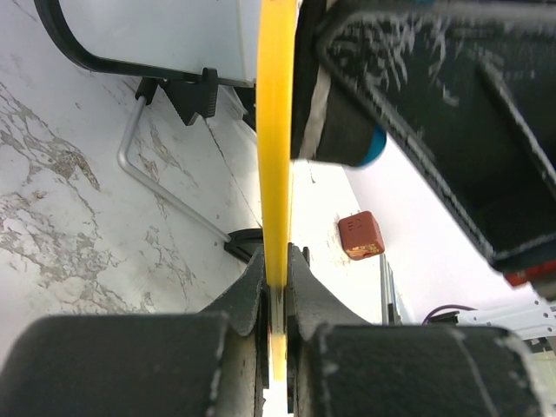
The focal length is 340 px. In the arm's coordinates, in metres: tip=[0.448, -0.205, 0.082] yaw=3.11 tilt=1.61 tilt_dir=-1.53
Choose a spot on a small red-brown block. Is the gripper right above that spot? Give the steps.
Small red-brown block: pixel (360, 234)
Spot straight below the gripper: (160, 298)
Offset right in the picture ≈ 0.315 m
Offset up in the picture ≈ 0.256 m
Picture right, in the arm's axes = (cos(yaw), sin(yaw)) = (cos(3.11), sin(3.11)) = (-1.000, 0.032)
Picture up, in the arm's axes = (-sin(yaw), cos(yaw)) = (-0.032, -1.000)
Move = offset right * picture right + offset up * picture up = 0.315 * (-1.000, 0.032) + 0.256 * (-0.032, -1.000) = (-0.323, -0.246) m
Target = tip + move = (0.448, -0.205) + (-0.323, -0.246) = (0.125, -0.451) m
Length of the move = sqrt((-0.323)^2 + (-0.246)^2) = 0.406 m
Lined up (within 0.02 m)? 0.406 >= 0.02, so no
